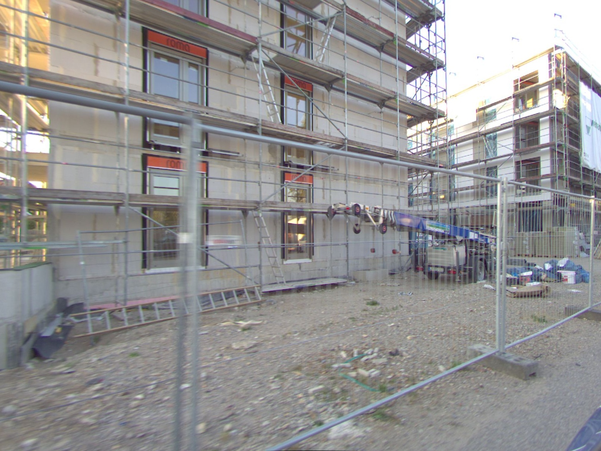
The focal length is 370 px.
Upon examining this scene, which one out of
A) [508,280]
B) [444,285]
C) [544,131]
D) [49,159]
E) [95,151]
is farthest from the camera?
[544,131]

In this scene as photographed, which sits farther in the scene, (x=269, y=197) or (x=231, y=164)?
(x=269, y=197)

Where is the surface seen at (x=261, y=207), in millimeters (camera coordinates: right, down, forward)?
(-953, -426, 9315)

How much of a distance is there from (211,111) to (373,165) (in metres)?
12.6

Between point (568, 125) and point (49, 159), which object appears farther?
point (568, 125)

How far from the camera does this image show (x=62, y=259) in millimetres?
7773

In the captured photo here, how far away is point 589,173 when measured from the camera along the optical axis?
29.5 metres

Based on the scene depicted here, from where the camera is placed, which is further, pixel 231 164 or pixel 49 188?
pixel 231 164

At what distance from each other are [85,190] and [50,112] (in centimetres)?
161

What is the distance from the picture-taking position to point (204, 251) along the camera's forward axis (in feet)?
31.1

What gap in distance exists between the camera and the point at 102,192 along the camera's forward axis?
283 inches

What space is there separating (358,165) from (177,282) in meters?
7.35

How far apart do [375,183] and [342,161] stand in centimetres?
184

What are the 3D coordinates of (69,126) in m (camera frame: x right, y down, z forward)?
(-4.79, -1.97, 7.88)

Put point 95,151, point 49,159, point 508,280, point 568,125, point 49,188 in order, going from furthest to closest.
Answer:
1. point 568,125
2. point 508,280
3. point 95,151
4. point 49,188
5. point 49,159

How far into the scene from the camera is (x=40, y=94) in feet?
4.79

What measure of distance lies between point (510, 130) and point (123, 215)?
27913 mm

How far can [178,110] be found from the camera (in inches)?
66.1

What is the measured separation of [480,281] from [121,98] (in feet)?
33.1

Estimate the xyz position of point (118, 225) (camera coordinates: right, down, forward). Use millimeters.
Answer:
(-4013, 0, 8346)

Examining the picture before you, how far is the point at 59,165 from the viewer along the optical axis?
25.4 feet

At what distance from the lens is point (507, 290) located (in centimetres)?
819

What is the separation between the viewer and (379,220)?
29.7 ft
